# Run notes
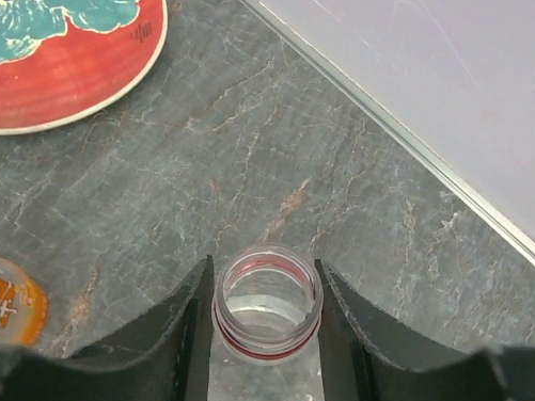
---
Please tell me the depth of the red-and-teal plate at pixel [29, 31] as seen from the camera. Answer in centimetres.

About 33.6 centimeters

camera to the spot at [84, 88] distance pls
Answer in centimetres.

About 31.4 centimeters

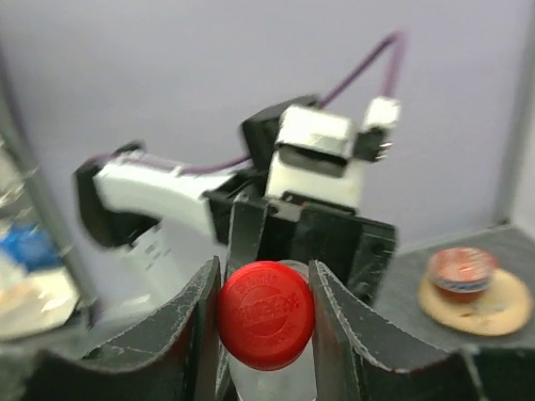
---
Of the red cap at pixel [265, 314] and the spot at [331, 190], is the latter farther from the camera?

Yes

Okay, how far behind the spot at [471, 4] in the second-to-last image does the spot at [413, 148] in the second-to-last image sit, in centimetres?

About 6.3 centimeters

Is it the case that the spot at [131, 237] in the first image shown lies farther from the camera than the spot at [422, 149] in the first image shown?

No

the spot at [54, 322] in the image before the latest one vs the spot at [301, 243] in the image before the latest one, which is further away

The spot at [301, 243] in the image before the latest one

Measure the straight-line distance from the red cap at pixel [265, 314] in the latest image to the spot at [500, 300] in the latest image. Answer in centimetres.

About 82.9 centimeters

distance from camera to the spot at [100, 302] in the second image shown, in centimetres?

About 92.8 centimeters

